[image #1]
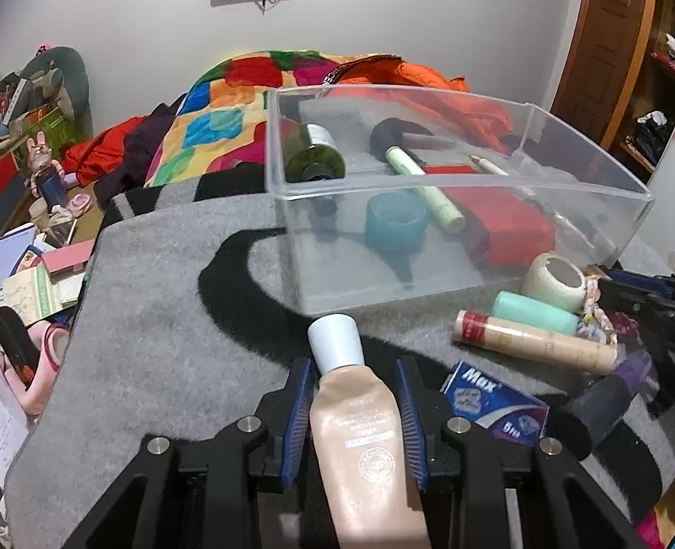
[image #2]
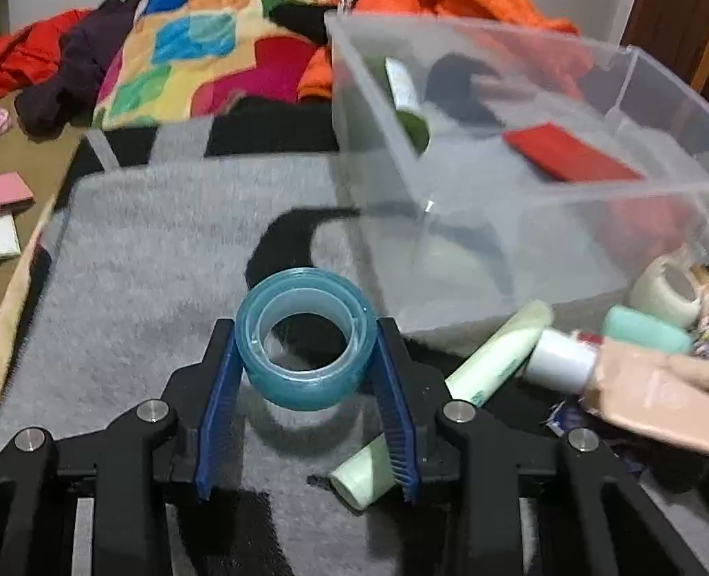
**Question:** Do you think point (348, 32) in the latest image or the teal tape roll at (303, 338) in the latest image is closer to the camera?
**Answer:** the teal tape roll at (303, 338) in the latest image

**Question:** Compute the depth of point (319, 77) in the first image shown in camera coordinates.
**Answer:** 0.694 m

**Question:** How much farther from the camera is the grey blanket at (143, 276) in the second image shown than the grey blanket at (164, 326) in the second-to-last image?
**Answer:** 0.024 m

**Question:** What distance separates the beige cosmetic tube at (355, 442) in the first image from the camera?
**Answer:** 0.088 m

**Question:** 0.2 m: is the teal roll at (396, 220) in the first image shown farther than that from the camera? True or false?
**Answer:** false

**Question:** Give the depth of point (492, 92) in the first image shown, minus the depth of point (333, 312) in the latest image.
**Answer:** 1.563 m

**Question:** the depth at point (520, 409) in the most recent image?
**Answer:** 0.148 m

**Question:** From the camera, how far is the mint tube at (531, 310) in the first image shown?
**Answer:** 0.131 m

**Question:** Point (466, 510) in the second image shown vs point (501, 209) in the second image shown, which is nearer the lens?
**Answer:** point (466, 510) in the second image shown

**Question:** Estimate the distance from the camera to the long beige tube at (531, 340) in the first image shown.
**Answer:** 0.115 m

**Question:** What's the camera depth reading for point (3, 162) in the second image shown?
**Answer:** 0.557 m

